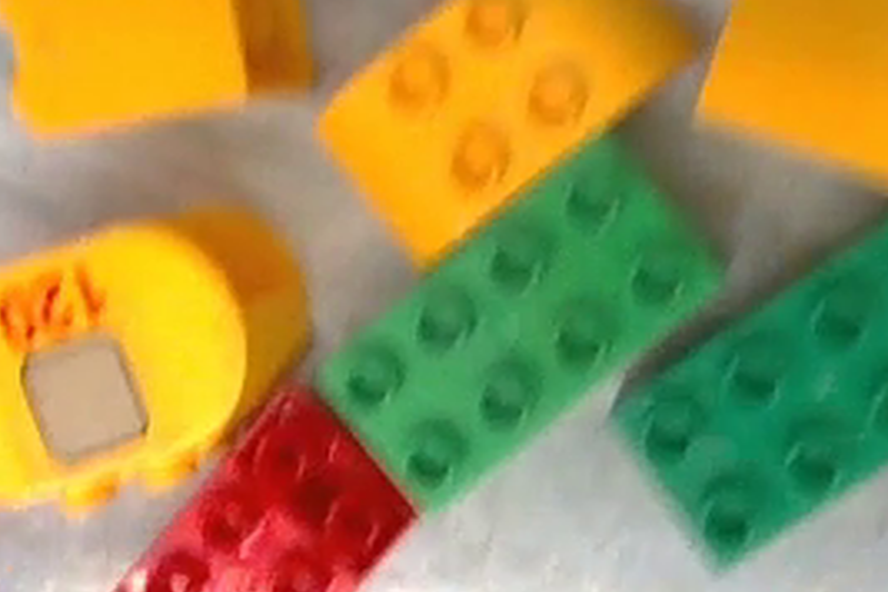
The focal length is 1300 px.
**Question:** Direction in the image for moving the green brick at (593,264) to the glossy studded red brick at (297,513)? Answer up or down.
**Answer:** Down

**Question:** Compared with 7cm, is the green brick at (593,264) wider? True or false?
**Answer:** False

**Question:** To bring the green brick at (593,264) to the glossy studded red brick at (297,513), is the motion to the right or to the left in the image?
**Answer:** Left

